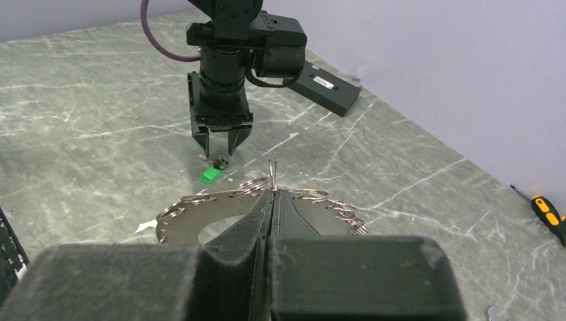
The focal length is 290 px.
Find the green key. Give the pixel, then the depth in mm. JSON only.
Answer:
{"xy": [209, 175], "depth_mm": 456}

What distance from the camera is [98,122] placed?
0.484m

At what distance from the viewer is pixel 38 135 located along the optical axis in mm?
446

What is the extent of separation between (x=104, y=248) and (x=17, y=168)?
508mm

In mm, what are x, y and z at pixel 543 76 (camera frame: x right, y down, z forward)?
(454, -147, 492)

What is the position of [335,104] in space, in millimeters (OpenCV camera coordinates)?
(114, -122, 626)

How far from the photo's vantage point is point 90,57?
58.4 cm

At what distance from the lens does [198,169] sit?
1.528 ft

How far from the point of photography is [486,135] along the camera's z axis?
595mm

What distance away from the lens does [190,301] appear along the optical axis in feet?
0.106

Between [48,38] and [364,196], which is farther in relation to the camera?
[48,38]

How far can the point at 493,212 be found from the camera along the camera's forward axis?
546 mm

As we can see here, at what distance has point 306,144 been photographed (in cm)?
55.5

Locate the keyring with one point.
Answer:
(201, 216)

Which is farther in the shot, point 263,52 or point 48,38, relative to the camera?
point 48,38

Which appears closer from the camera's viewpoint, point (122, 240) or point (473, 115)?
point (122, 240)

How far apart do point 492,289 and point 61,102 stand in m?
0.762

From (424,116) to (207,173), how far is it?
0.510 meters

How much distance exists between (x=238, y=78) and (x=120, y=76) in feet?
1.123
